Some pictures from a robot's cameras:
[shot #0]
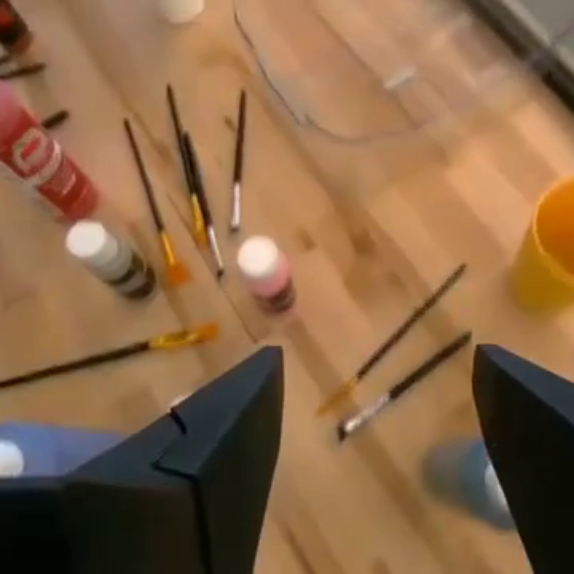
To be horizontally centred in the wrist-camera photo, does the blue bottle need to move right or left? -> right
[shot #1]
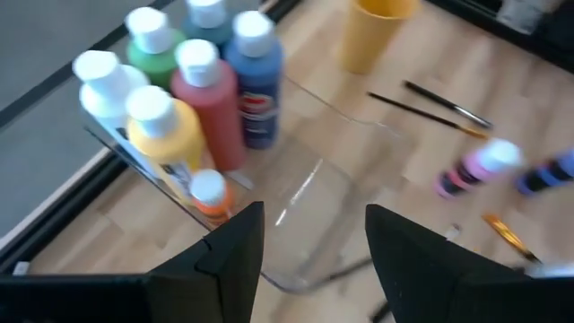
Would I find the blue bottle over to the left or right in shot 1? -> right
